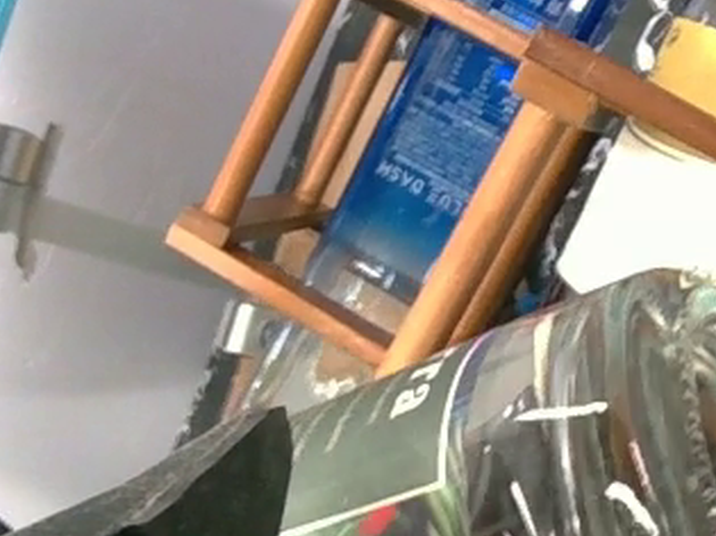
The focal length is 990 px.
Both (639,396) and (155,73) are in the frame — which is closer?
(639,396)

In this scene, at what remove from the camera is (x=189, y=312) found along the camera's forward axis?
0.96 meters

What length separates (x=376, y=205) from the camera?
0.40 metres

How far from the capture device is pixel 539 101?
0.23m

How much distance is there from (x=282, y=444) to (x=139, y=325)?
816 mm

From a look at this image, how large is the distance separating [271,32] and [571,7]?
566mm

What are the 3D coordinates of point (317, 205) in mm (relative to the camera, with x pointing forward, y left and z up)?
(482, 17, 30)

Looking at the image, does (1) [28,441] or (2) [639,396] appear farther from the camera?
(1) [28,441]

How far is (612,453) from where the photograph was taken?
5.67 inches

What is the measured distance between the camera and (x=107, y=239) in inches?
25.54

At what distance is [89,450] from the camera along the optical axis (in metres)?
0.96

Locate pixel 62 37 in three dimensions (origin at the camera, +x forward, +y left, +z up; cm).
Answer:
(83.5, 22.9, 18.2)

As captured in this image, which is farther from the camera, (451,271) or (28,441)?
(28,441)

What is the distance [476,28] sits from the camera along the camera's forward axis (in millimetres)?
339

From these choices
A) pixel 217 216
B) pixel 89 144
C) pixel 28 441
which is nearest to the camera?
pixel 217 216

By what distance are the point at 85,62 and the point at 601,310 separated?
2.487 feet

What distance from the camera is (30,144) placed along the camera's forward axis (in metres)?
0.62

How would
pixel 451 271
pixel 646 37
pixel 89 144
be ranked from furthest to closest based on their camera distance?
1. pixel 89 144
2. pixel 646 37
3. pixel 451 271

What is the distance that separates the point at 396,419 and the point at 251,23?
0.76m

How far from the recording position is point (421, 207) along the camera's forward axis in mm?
394

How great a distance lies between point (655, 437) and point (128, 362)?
0.85m

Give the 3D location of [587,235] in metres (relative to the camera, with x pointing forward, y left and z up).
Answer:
(0.273, -0.065, 0.009)
